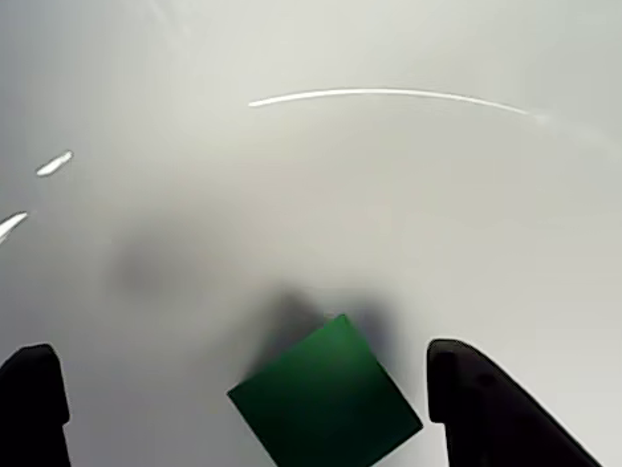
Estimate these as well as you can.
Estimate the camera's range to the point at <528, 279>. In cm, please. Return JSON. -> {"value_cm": 12.9}
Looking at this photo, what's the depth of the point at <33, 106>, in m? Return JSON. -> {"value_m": 0.117}
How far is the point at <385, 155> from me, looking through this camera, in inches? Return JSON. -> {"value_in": 5.1}
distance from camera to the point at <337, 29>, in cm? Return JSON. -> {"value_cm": 12.3}
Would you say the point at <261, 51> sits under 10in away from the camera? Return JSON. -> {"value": true}
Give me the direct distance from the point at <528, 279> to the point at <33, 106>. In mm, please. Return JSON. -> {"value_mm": 94}
